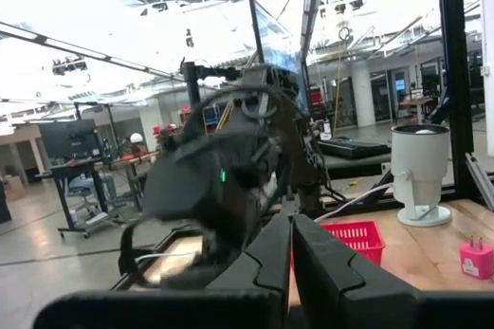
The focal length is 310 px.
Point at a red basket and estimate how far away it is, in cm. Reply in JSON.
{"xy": [359, 235], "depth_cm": 58.4}
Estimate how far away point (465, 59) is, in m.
0.65
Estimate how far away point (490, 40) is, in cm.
285.5
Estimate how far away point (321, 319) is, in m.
0.07
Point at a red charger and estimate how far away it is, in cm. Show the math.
Location: (478, 260)
Edges: (477, 242), (477, 278)
Span in pixels = 278 − 242 = 36 px
Real span ≈ 5.2 cm
Distance = focal length × real span ÷ span in pixels = 310 × 5.2 ÷ 36 = 44.8 cm
